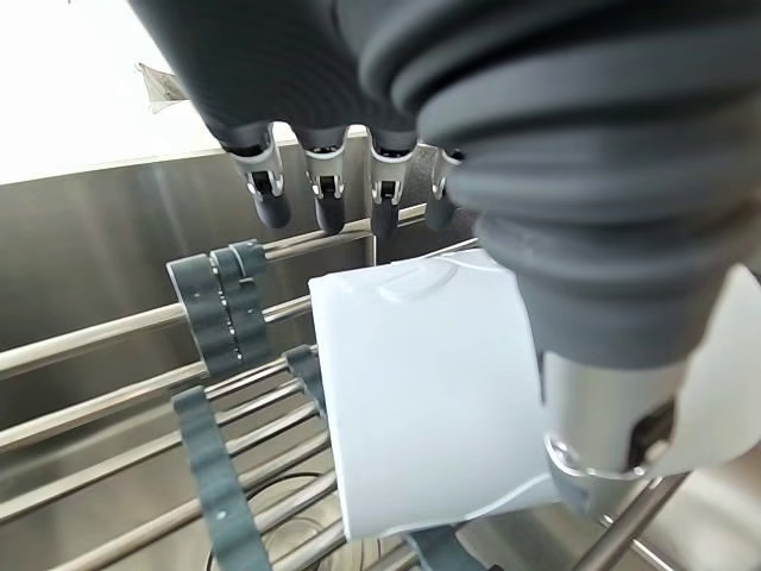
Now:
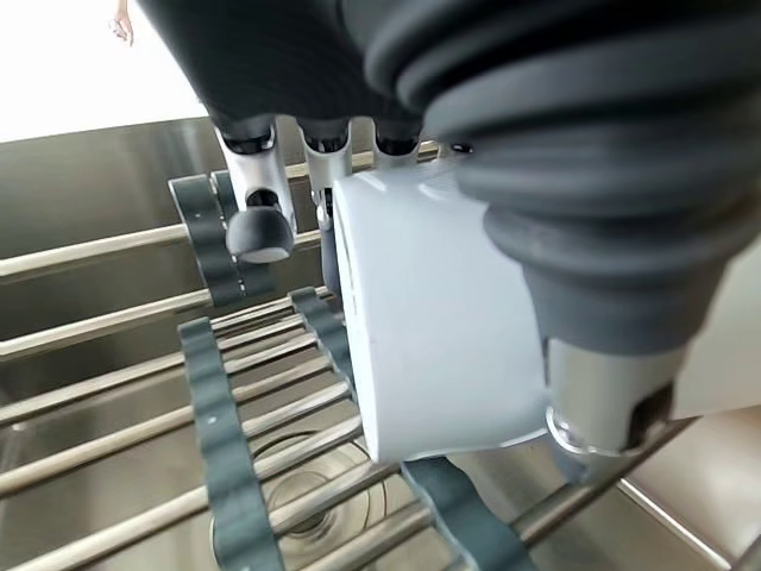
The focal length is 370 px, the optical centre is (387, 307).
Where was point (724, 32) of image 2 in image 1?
on the gripper
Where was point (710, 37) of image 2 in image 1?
on the gripper
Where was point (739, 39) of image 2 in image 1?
on the gripper
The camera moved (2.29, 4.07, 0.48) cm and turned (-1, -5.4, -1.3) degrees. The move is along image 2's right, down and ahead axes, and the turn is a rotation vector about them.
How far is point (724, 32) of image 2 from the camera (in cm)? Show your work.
In image 1: it moves with the camera, so can't triangulate
Estimated depth ≈ 3.7 cm
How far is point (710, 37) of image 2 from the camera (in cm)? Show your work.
In image 1: it moves with the camera, so can't triangulate
Estimated depth ≈ 3.7 cm
